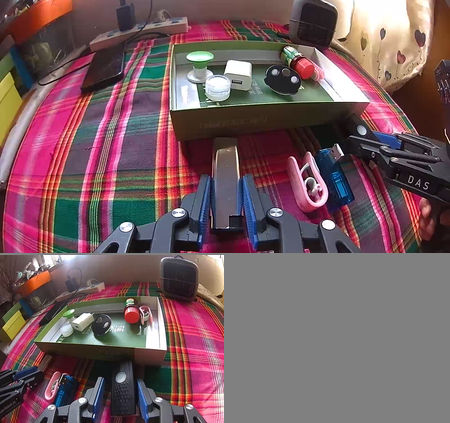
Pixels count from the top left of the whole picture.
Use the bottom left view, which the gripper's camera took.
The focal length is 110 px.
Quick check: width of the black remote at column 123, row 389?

24 mm.

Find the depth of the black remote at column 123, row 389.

101 mm.

